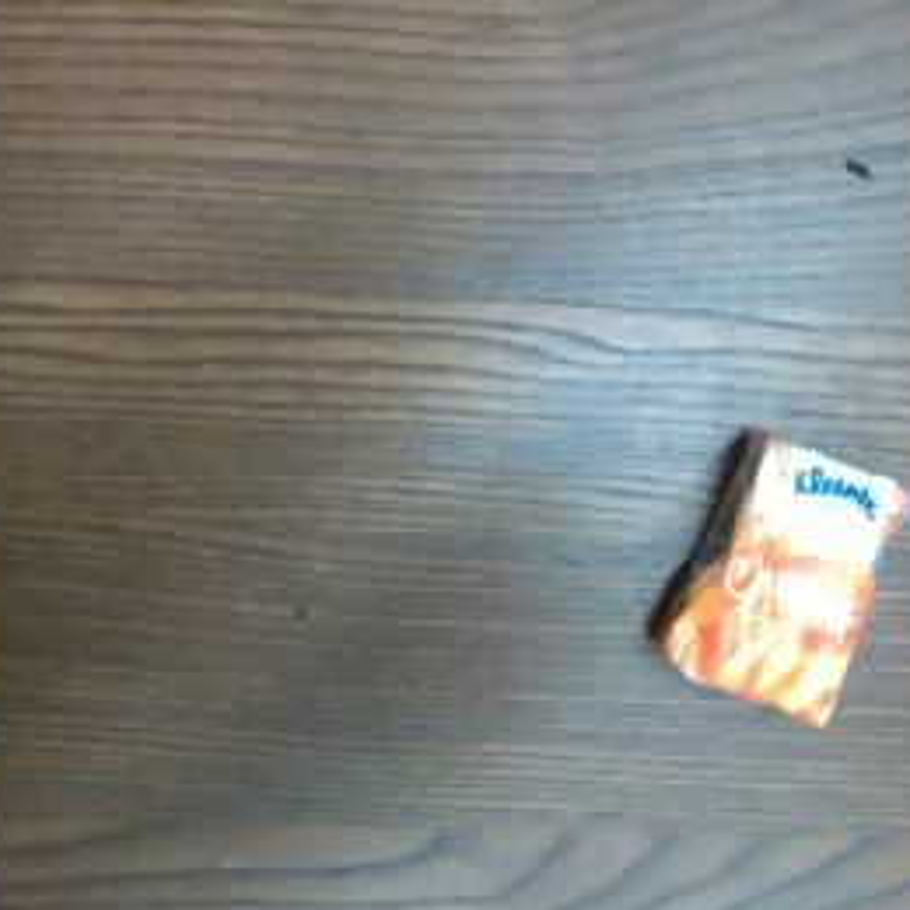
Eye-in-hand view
From the image, estimate how long the small orange tissue pack really is.
A: 11.7 centimeters
B: 30.6 centimeters
C: 7.3 centimeters
D: 19.0 centimeters
Answer: C
10 centimeters of clearance, enough for the small orange tissue pack?
A: Yes
B: No
Answer: A
